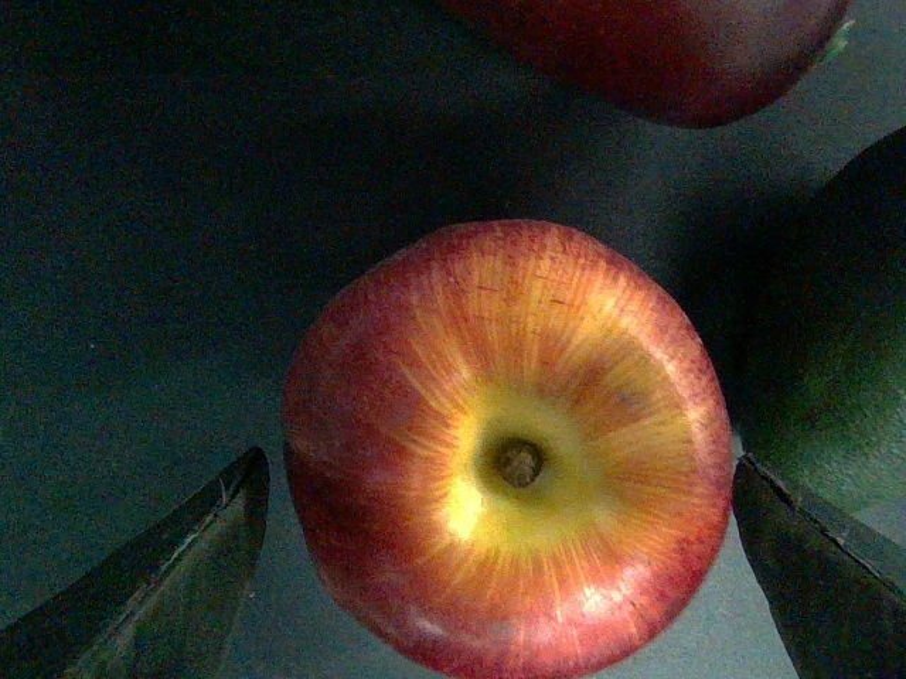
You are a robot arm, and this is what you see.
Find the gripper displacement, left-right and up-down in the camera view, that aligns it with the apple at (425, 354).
Left 1.2 cm / up 3.0 cm
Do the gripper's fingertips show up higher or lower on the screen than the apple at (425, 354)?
Lower
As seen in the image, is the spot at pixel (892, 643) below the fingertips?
Yes
